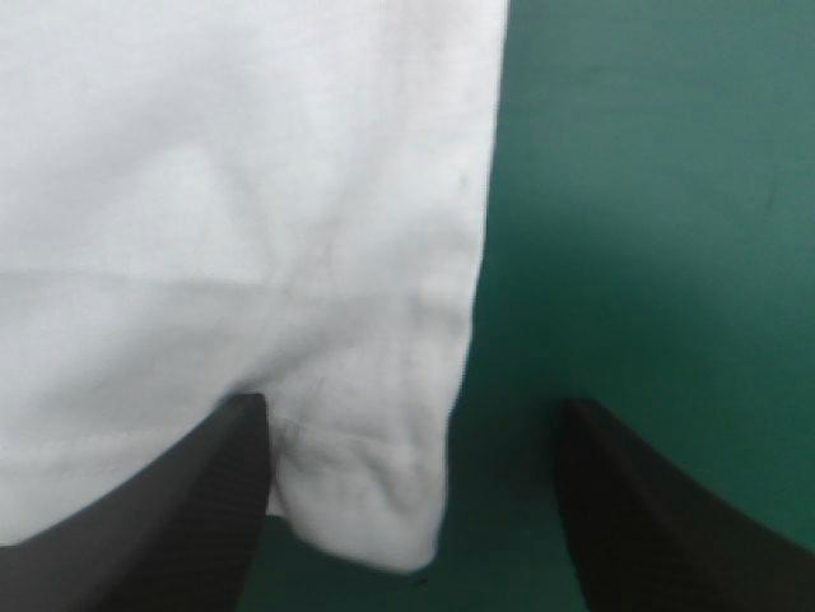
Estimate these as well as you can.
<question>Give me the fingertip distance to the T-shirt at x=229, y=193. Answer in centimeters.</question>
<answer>The gap is 6 cm.</answer>
